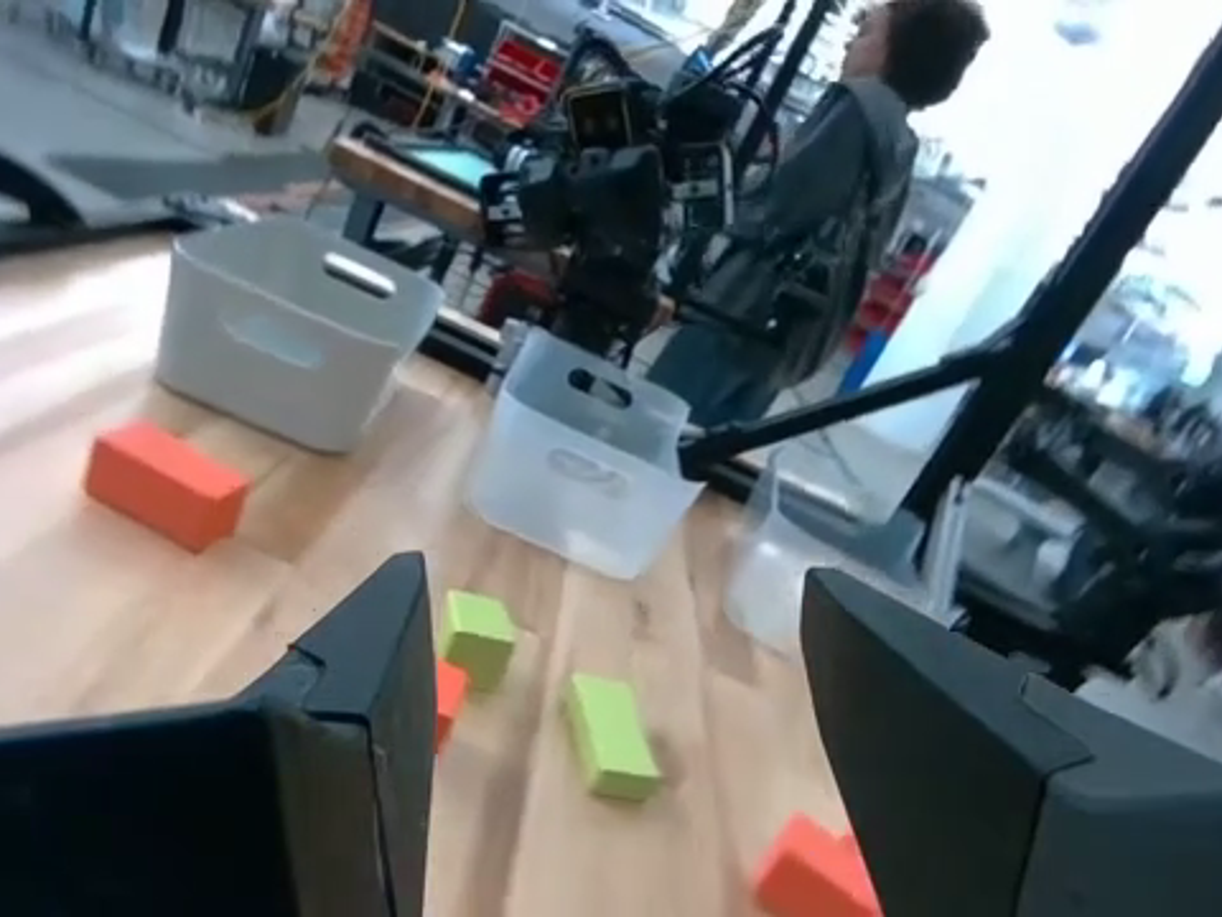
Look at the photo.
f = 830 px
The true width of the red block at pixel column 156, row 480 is 0.04 meters.
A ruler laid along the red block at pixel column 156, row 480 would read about 0.07 meters.
